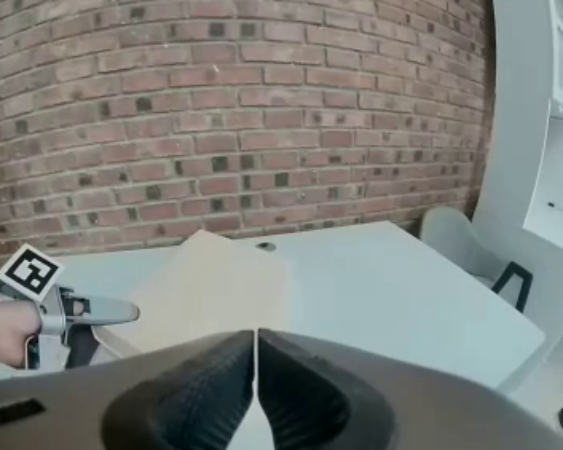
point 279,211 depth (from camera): 76.2 centimeters
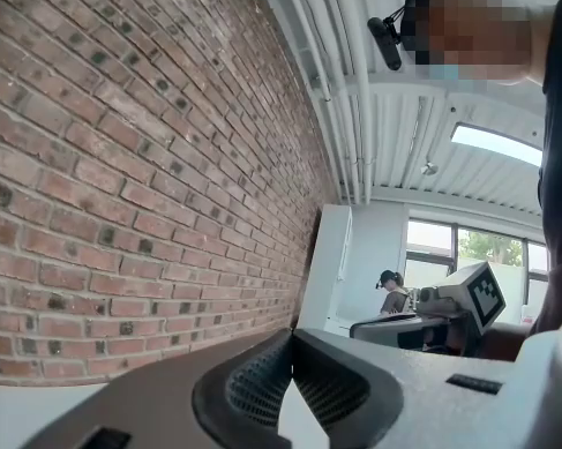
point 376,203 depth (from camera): 276.8 centimeters
